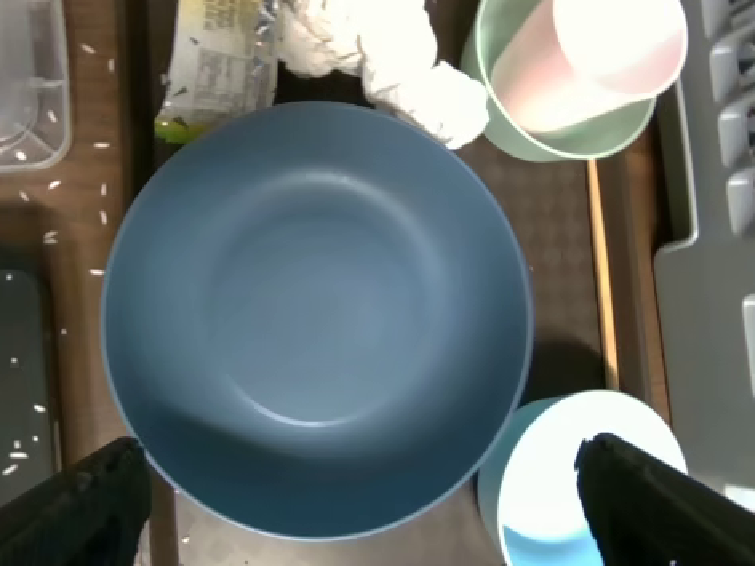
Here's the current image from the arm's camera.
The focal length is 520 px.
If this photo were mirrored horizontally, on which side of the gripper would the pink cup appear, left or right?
Left
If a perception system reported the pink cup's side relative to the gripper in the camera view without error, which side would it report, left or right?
Right
